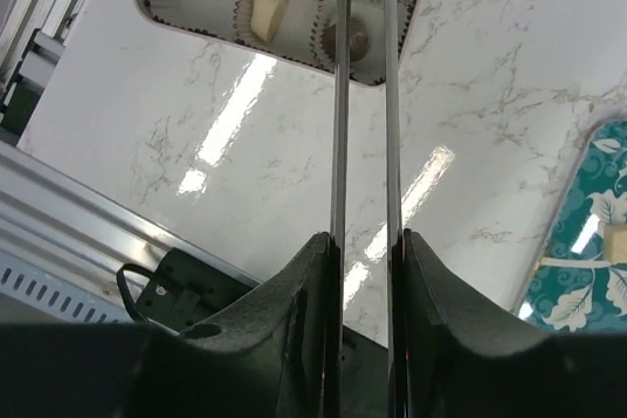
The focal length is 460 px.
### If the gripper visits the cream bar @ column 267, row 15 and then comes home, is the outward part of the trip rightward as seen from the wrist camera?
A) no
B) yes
A

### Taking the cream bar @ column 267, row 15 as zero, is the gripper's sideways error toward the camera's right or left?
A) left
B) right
B

